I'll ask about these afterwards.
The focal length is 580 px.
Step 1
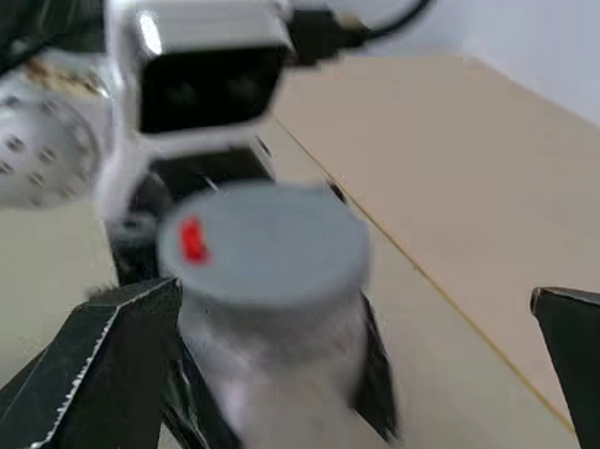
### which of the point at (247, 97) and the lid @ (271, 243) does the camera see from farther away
point at (247, 97)

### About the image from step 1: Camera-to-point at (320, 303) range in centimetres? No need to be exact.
12

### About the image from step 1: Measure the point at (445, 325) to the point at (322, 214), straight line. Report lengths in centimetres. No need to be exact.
29

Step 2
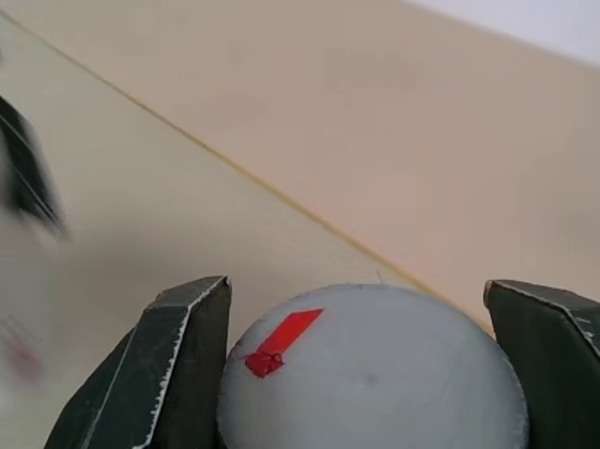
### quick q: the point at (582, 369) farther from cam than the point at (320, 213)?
nope

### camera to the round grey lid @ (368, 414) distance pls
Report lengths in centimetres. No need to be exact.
8

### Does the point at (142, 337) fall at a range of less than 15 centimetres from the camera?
yep

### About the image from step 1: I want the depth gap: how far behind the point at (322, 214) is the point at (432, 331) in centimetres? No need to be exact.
26

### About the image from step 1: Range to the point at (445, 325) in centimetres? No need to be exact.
40

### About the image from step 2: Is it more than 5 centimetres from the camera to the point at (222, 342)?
yep

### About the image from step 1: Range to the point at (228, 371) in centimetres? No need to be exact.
13

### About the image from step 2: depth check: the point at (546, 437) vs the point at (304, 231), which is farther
point at (304, 231)

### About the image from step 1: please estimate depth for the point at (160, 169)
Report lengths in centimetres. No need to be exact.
18

